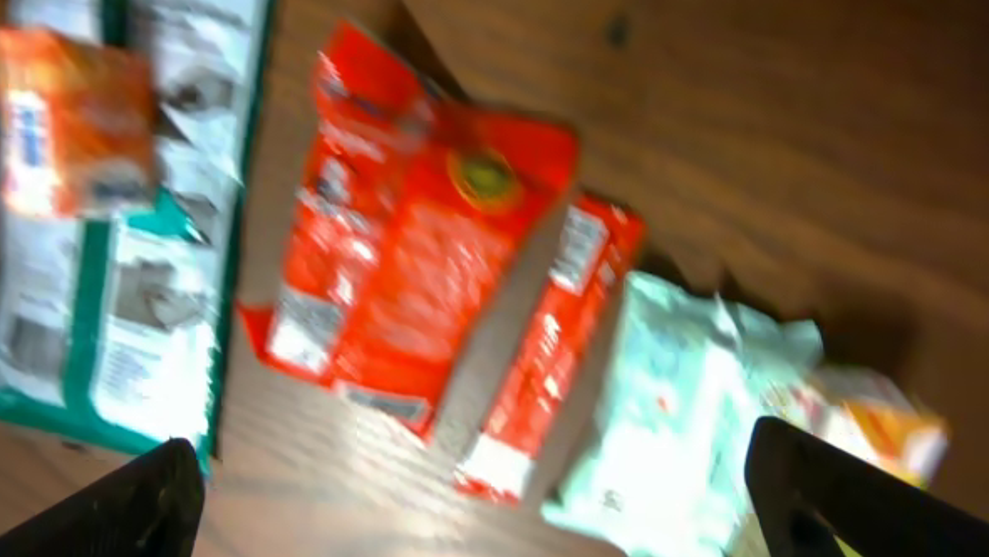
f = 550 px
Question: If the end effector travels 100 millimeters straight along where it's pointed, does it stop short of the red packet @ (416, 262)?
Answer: yep

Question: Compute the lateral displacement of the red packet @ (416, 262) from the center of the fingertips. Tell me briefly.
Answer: For the red packet @ (416, 262): 18 millimeters to the left.

